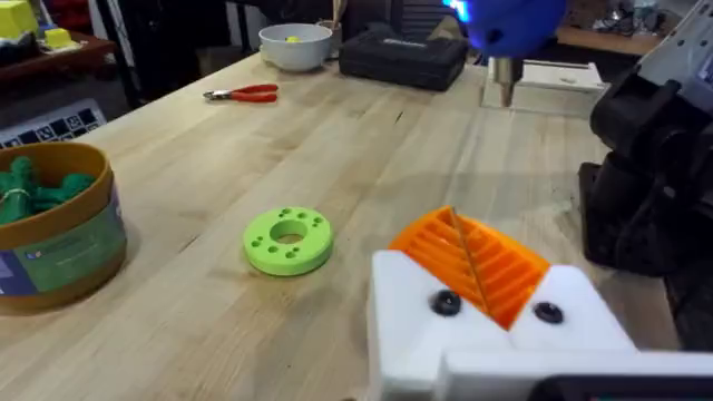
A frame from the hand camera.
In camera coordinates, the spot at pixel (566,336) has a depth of 0.106 metres.
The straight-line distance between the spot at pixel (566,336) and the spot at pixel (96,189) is 0.351 metres.
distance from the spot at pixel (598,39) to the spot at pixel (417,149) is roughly 1.223 metres
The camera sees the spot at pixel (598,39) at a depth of 1.411 metres.
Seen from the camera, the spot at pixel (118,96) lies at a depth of 2.859 metres.
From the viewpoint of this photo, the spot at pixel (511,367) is 0.084 metres away.
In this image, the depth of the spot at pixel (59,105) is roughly 2.721 metres.
